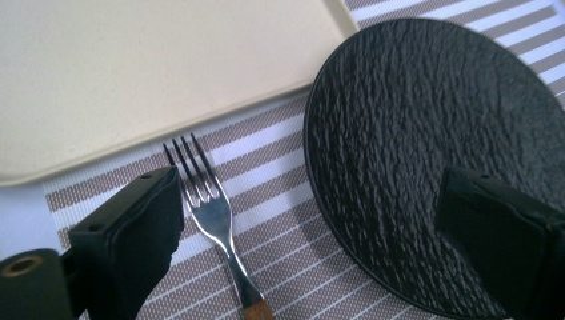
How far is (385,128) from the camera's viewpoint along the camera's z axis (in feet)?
0.673

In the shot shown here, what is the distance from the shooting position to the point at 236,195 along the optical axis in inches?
7.24

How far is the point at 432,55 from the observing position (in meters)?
0.224

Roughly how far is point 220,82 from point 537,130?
242 millimetres

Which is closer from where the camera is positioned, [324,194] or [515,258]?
[515,258]

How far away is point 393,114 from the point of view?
209 millimetres

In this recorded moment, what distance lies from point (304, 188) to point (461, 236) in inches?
4.55

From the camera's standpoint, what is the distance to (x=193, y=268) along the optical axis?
0.168 metres

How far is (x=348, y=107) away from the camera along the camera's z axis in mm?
198

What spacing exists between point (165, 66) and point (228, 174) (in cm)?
8.7

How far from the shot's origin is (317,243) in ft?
0.605

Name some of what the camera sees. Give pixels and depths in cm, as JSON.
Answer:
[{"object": "placemat", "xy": [280, 267], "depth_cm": 17.6}, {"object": "fork", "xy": [212, 212], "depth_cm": 17.6}, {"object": "plate", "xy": [428, 152], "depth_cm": 20.6}]

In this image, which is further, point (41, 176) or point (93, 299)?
point (41, 176)

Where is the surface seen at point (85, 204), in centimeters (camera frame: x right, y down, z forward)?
(-11.3, 2.6, 16.6)

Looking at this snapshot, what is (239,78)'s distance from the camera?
0.206 m

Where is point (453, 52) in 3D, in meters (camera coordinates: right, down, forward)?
(0.135, -0.084, 0.226)

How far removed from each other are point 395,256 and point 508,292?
0.353 feet

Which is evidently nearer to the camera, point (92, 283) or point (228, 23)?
point (92, 283)
